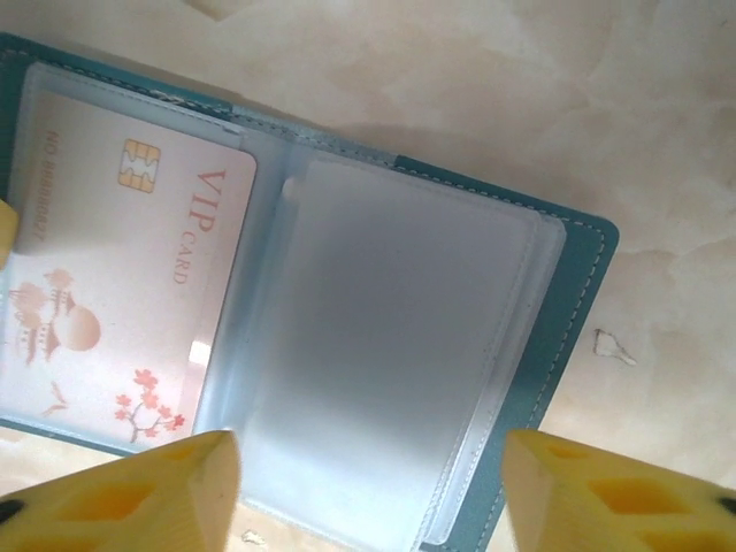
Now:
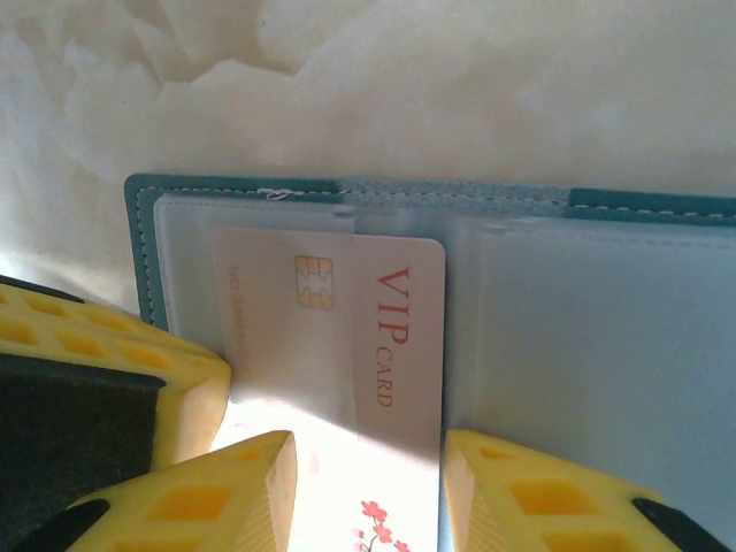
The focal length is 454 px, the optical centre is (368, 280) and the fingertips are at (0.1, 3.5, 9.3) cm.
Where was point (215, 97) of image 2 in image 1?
[135, 10]
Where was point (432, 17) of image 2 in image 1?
[338, 16]
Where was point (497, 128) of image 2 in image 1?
[367, 107]
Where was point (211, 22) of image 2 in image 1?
out of view
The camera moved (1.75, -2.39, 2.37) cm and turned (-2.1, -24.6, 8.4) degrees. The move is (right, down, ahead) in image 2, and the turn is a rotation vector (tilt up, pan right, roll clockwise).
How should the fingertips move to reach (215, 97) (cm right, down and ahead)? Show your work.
In image 1: (135, 10)
Lens distortion: small
With the camera's turn undone = (135, 10) rotated by (2.1, 24.6, -8.4) degrees = (312, 43)
Parallax in x = 312 - 215 = 97 px
Pixels from centre = 312 - 368 = -56 px
Depth = (focal length * move right - pixels from centre * move ahead) / parallax = (454 * 1.75 - (-56) * 2.37) / 97 = (794.5 - (-132.72)) / 97 = 927.22 / 97 = 9.6 cm
Right of the camera = (x - centre x) * depth / focal length = (215 - 368) * 9.6 / 454 = -3.2 cm
Down from the camera = (y - centre y) * depth / focal length = (97 - 280) * 9.6 / 454 = -3.9 cm
From the fingertips = (right, down, depth) - fingertips = (-3.2, -3.9, 9.6) - (0.1, 3.5, 9.3) = (-3.3, -7.4, 0.3) cm
Would closing now pinch that exact spot? no
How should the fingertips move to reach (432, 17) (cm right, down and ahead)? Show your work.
In image 1: (338, 16)
Lens distortion: small
With the camera's turn undone = (338, 16) rotated by (2.1, 24.6, -8.4) degrees = (497, -28)
Parallax in x = 497 - 432 = 65 px
Pixels from centre = 497 - 368 = 129 px
Depth = (focal length * move right - pixels from centre * move ahead) / parallax = (454 * 1.75 - 129 * 2.37) / 65 = (794.5 - 305.73) / 65 = 488.77 / 65 = 7.5 cm
Right of the camera = (x - centre x) * depth / focal length = (432 - 368) * 7.5 / 454 = 1.1 cm
Down from the camera = (y - centre y) * depth / focal length = (17 - 280) * 7.5 / 454 = -4.3 cm
From the fingertips = (right, down, depth) - fingertips = (1.1, -4.3, 7.5) - (0.1, 3.5, 9.3) = (1.0, -7.8, -1.8) cm
Would closing now pinch that exact spot? no
